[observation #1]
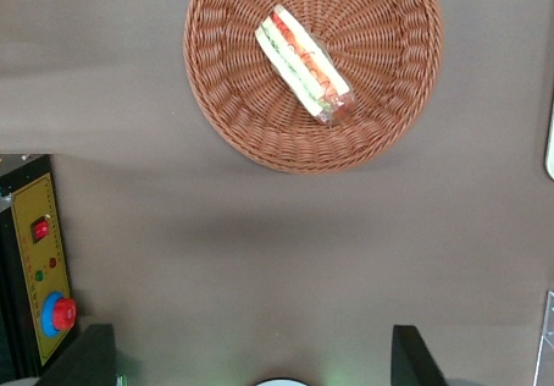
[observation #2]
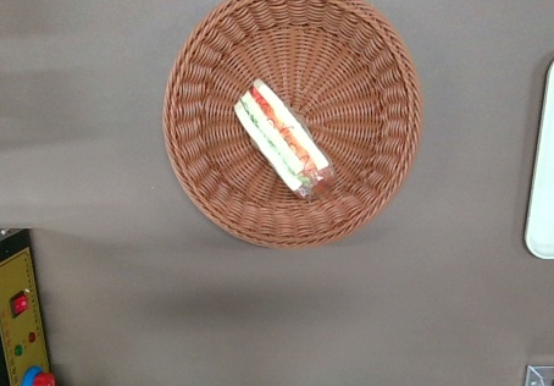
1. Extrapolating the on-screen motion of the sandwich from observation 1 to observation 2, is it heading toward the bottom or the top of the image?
the bottom
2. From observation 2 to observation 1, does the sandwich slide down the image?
no
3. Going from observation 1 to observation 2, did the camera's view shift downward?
no
